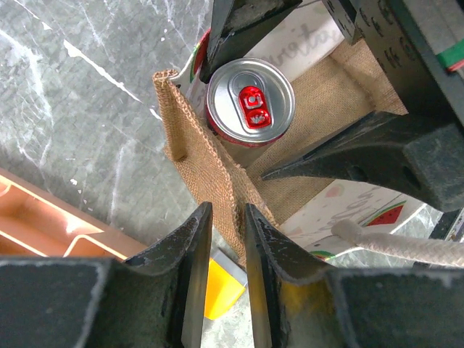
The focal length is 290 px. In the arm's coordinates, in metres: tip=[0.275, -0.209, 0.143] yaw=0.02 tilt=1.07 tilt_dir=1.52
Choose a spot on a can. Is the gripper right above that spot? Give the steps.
Can: pixel (250, 96)
Where the gripper would land: (233, 211)
Gap right in the image ≈ 0.008 m
Gap up in the image ≈ 0.064 m
Image right, in the arm's axes = (cos(yaw), sin(yaw)) = (cos(0.02), sin(0.02)) = (1.000, 0.020)
Image up, in the arm's axes = (-sin(yaw), cos(yaw)) = (-0.020, 1.000)
Move = gap right · image right + gap up · image up = 0.008 · (1.000, 0.020) + 0.064 · (-0.020, 1.000) = (0.007, 0.064) m
Goal = tip + move = (0.275, -0.209) + (0.007, 0.064) = (0.282, -0.145) m
Length of the move = √(0.007² + 0.064²) = 0.064 m
Lined up (within 0.02 m)? 0.064 ≥ 0.02, so no
